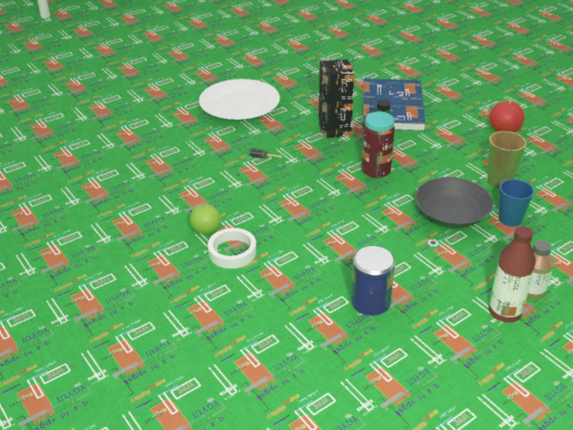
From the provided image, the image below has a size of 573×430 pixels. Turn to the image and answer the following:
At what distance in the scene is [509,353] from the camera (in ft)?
4.113

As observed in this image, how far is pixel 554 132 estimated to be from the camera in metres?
1.802

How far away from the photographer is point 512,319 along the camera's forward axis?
1.304 meters

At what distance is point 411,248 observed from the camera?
57.92 inches

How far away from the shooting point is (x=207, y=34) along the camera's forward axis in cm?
226.6

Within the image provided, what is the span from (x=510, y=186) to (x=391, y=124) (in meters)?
0.284

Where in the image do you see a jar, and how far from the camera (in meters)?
[377,144], 1.599 meters

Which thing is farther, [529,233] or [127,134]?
[127,134]

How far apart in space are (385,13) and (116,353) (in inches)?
61.09

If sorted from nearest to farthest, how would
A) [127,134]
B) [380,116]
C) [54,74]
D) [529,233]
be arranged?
[529,233] < [380,116] < [127,134] < [54,74]

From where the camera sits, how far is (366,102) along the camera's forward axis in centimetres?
188.9

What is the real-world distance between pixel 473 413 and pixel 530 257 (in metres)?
0.277

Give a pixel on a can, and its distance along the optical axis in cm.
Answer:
(372, 280), 126.9 cm

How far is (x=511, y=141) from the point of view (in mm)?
1611

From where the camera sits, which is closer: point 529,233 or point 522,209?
point 529,233

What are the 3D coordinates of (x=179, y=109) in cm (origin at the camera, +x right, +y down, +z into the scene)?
(-27.7, -27.3, 191.1)

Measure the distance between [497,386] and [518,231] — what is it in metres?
0.258

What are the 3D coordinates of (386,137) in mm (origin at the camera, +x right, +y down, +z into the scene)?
(217, -169, 1589)

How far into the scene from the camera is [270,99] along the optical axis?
192.4 cm

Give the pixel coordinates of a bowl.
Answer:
(454, 201)
